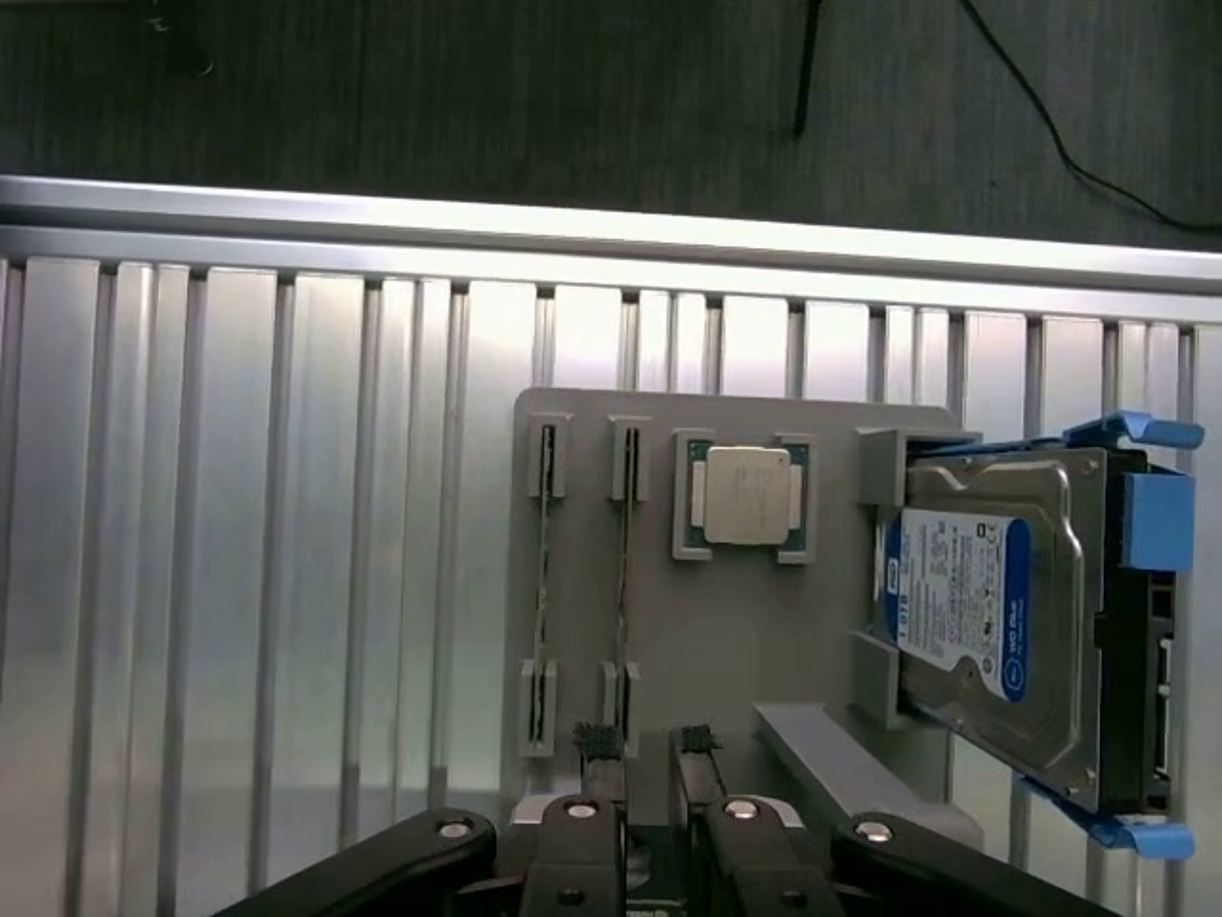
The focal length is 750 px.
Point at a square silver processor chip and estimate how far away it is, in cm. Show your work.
Location: (749, 486)
Endpoints: (743, 447), (743, 543)
Size in the image = 543 - 447 = 96 px
True size ≈ 4.2 cm
Distance from the camera = focal length * true size / size in the image = 750 * 4.2 / 96 = 32.8 cm
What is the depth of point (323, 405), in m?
0.34
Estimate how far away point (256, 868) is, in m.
0.33
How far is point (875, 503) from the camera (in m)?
0.33
